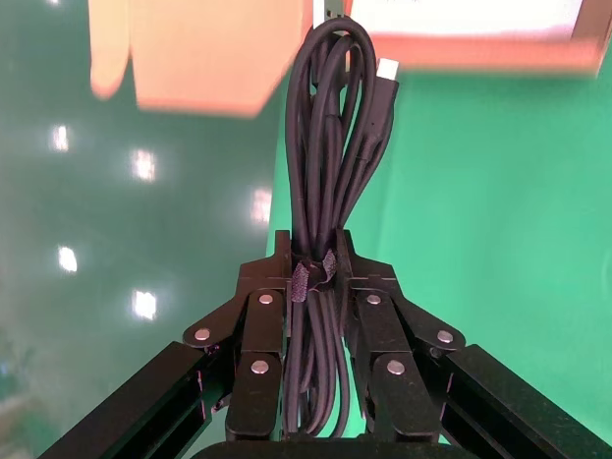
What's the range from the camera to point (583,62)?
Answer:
9.7 in.
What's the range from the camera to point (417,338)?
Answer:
4.3 in.
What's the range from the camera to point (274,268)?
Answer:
5.4 in.
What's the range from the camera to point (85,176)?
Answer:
21.0 in.
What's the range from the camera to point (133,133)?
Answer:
18.3 in.
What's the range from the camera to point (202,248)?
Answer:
17.6 in.
